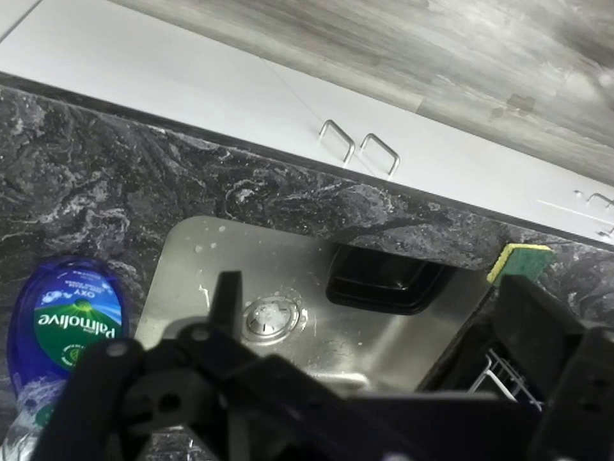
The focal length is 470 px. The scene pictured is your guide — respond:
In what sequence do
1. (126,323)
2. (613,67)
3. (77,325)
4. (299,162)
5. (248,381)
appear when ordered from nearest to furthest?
(248,381) → (77,325) → (126,323) → (299,162) → (613,67)

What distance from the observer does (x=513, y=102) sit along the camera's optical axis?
1.673 m

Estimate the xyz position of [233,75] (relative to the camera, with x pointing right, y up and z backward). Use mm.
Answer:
(-103, 215, -651)

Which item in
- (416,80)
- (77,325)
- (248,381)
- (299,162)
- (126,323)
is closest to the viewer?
(248,381)

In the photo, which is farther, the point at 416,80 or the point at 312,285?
the point at 416,80

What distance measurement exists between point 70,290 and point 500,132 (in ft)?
5.355

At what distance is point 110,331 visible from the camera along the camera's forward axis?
1.428 ft

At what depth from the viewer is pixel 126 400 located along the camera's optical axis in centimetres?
9.3

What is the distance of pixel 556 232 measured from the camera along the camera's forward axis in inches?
29.58

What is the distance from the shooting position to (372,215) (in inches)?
24.27

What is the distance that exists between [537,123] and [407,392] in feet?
4.172

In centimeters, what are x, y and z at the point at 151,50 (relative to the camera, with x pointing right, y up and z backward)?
(-19.7, 22.8, -59.1)

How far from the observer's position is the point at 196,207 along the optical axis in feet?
1.729

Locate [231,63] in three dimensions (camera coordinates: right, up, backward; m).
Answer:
(-0.112, 0.246, -0.687)

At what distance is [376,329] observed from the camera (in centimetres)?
97.0

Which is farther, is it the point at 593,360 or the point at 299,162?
the point at 299,162

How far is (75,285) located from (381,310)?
1.878ft

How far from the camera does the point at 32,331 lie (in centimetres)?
39.5

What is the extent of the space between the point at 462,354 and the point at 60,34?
0.778 meters

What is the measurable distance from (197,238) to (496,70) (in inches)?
50.94

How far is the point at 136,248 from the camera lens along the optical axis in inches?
20.92

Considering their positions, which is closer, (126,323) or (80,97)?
(80,97)

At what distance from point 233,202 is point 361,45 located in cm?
101.9
